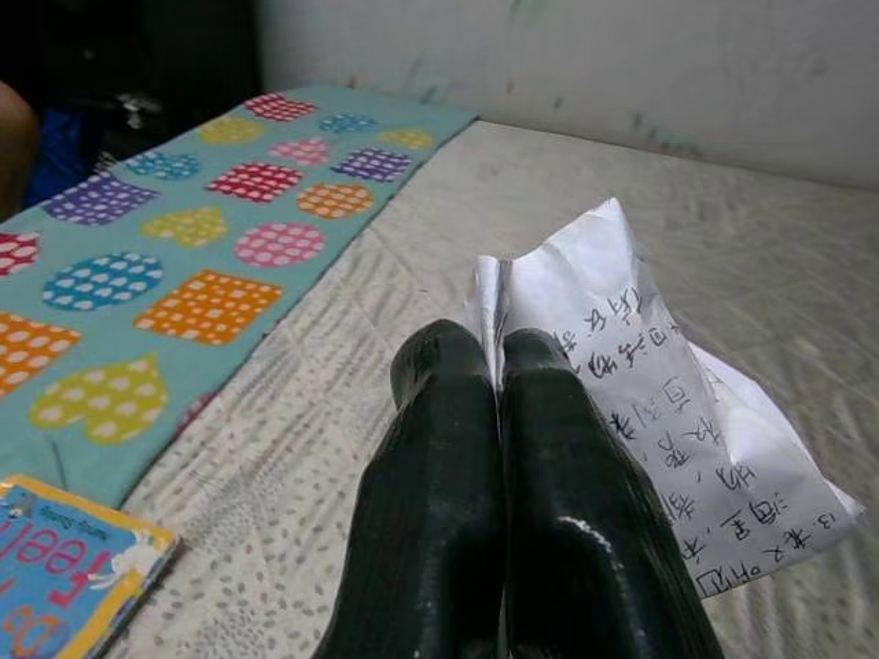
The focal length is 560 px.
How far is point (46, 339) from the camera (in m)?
0.613
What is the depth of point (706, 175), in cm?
113.3
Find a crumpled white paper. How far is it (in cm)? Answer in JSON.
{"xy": [647, 400], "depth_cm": 10.8}
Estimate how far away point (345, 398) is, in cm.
57.3
